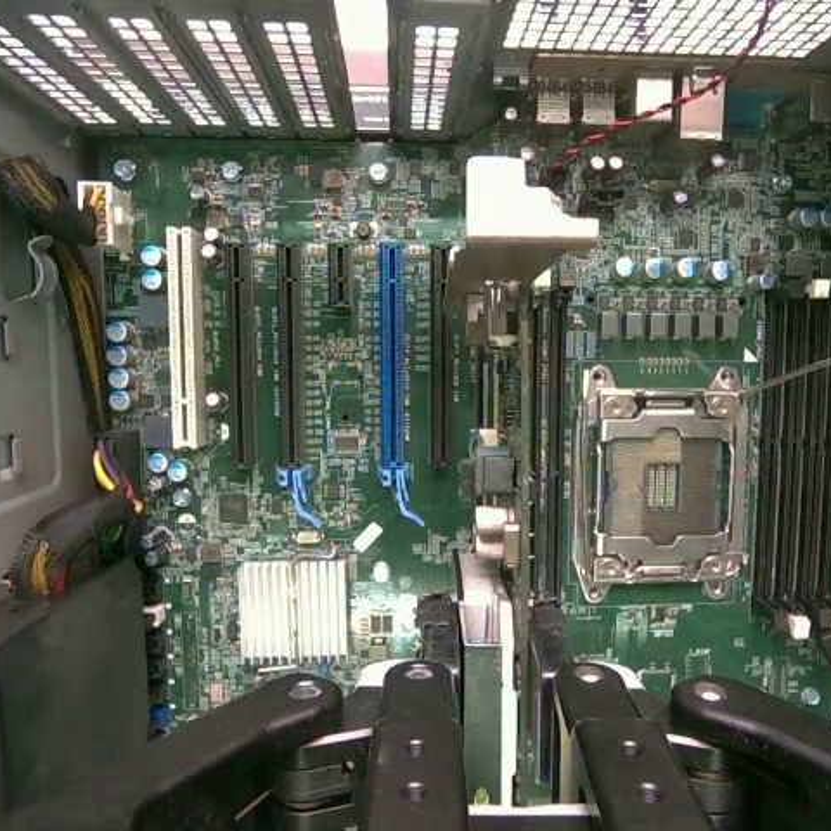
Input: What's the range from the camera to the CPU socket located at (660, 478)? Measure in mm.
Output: 290 millimeters
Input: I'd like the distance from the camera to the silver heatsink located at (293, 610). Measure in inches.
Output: 11.1 inches
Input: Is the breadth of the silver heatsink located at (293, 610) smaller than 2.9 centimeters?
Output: No
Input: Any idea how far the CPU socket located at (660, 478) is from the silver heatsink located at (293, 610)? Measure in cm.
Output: 16.4 centimeters
